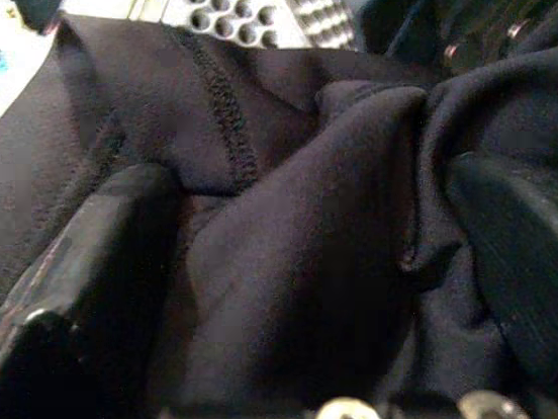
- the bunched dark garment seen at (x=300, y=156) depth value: 3.3 inches.
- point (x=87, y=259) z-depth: 2.4 inches.
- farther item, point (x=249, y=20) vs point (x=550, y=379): Point (x=249, y=20).
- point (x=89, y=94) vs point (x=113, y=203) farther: Point (x=89, y=94).
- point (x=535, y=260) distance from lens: 2.6 inches.
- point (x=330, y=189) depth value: 3.1 inches.
